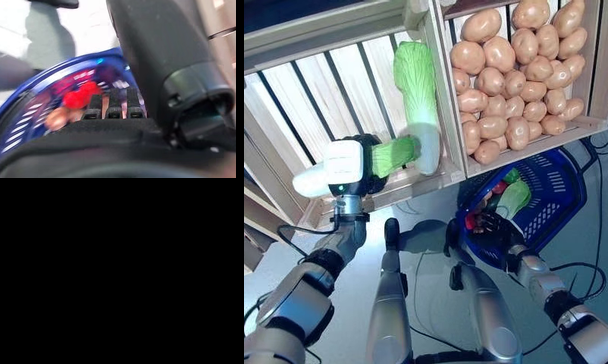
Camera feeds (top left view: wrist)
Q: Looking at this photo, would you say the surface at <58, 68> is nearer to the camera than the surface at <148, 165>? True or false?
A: false
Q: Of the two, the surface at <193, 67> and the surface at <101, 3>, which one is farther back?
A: surface at <101, 3>
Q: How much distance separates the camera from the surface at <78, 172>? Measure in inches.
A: 2.1
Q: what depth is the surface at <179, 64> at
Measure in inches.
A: 2.2
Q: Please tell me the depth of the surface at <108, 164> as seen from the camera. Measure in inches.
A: 2.1
